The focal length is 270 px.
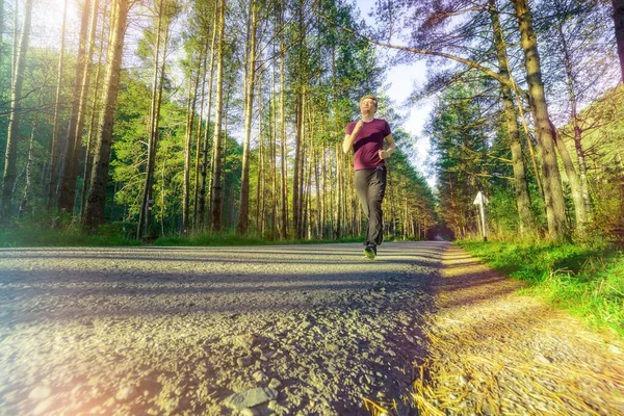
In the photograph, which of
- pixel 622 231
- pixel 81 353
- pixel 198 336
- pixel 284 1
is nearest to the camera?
pixel 81 353

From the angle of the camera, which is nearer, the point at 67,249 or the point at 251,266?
the point at 251,266

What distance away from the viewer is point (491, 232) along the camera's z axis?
644 inches

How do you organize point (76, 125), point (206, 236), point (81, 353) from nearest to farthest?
point (81, 353) < point (206, 236) < point (76, 125)

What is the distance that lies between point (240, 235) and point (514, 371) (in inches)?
377

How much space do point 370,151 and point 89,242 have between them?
6.65 m

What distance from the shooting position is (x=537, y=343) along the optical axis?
1.29 meters

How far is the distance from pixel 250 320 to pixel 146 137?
22248mm

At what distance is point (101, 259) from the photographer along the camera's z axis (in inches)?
122

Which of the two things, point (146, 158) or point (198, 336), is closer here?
point (198, 336)

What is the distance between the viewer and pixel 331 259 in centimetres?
422

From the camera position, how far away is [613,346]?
1263 millimetres

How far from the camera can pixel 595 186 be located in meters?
5.64

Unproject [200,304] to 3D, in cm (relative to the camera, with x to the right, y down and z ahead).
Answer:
(-62, 54, 153)

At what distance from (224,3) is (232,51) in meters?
2.58

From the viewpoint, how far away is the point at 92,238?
654cm

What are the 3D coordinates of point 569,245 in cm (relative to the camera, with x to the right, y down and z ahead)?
(452, 67, 482)

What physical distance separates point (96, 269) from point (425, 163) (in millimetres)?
38654

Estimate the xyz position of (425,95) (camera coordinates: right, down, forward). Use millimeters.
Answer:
(3219, -3189, 7758)

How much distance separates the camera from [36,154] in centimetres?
2308

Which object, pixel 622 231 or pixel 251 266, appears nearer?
pixel 251 266

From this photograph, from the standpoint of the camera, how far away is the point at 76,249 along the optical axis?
4.51 meters

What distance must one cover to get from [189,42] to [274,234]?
1266 centimetres
